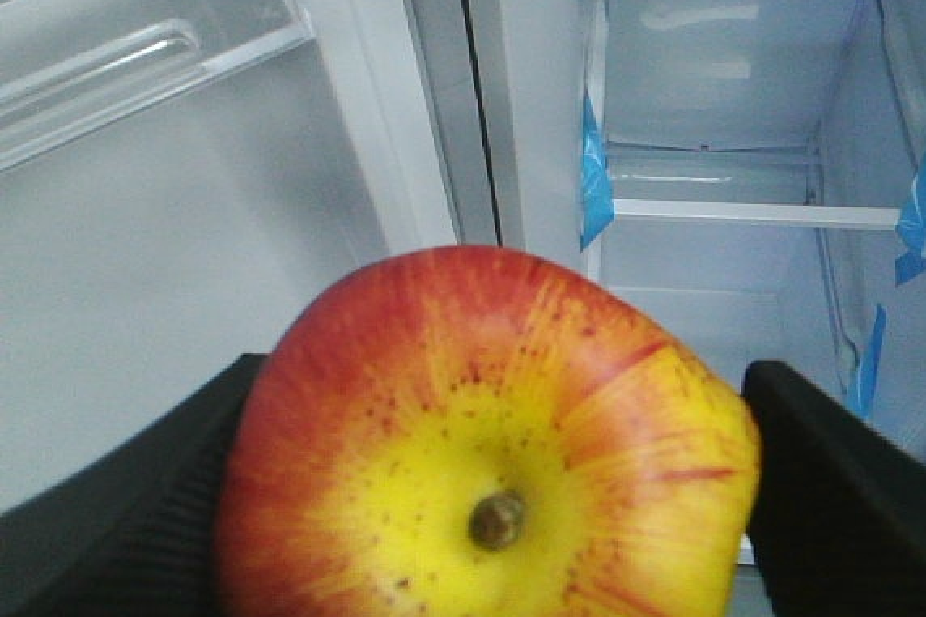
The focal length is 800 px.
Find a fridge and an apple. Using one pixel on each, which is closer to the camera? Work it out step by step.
Fridge: at (753, 86), depth ≈ 102.7 cm
Apple: at (476, 444), depth ≈ 9.0 cm
Depths: 9.0 < 102.7
Closer to the camera: apple
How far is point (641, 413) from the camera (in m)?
0.091
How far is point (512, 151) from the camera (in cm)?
41.6
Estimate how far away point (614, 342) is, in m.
0.096
